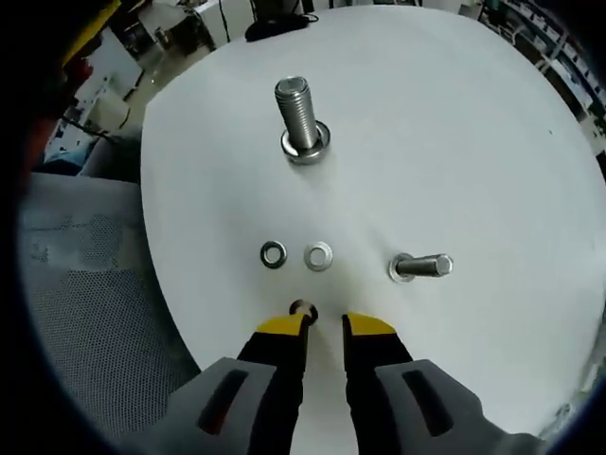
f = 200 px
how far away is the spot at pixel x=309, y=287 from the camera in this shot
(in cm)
13.0 centimetres
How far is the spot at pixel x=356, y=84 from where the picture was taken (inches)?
6.5 inches
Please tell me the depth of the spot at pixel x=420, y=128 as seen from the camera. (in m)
0.149 metres
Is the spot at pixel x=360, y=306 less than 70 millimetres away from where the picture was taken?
no
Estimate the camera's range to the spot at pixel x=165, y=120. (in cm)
19.0 centimetres
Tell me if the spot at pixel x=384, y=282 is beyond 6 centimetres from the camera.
yes
